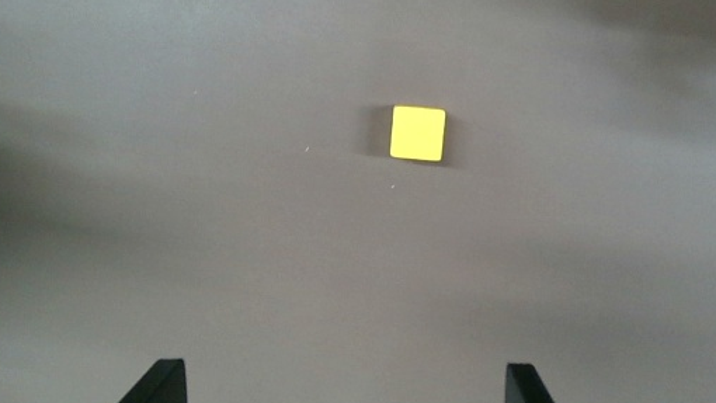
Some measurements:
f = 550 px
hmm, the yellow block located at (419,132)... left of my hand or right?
The yellow block located at (419,132)? right.
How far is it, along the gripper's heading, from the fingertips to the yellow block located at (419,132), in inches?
About 14.9 in, forward only.
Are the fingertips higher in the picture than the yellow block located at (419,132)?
No.
